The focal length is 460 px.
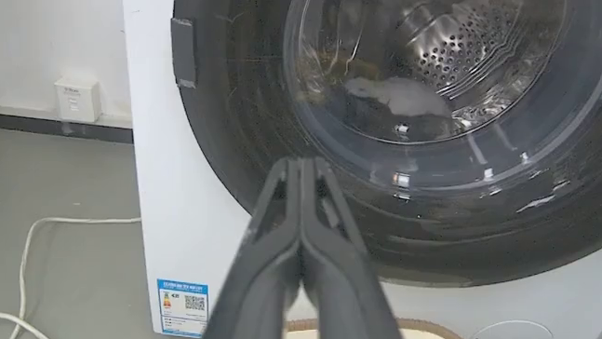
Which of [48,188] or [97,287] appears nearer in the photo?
[97,287]

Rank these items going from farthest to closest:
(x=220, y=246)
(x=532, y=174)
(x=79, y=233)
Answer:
(x=79, y=233) > (x=220, y=246) > (x=532, y=174)

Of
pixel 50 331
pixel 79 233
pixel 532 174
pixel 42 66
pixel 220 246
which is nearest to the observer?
pixel 532 174

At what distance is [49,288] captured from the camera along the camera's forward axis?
0.771m

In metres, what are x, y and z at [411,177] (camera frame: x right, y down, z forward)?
(0.121, 0.009, 0.504)

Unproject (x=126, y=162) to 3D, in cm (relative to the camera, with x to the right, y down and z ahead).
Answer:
(-42.1, -1.6, 109.5)

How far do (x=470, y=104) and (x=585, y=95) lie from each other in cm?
10.7

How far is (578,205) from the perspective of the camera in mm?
442

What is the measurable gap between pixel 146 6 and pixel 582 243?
484mm

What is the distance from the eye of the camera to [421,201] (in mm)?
487

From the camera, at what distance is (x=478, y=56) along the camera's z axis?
0.449m

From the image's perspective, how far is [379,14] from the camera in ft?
1.435

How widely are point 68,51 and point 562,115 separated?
3.406ft

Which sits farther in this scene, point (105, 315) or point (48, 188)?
point (48, 188)

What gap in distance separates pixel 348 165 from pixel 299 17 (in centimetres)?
17.0

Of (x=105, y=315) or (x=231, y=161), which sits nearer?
(x=231, y=161)

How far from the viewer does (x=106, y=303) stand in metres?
0.752

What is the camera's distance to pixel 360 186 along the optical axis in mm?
493

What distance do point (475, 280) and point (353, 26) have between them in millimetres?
301

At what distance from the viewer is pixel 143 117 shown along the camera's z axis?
48.2cm

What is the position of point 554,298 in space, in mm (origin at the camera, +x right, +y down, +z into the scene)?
(320, 164, 581)

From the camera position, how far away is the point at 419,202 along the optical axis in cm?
48.7

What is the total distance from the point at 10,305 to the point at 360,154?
0.623 metres
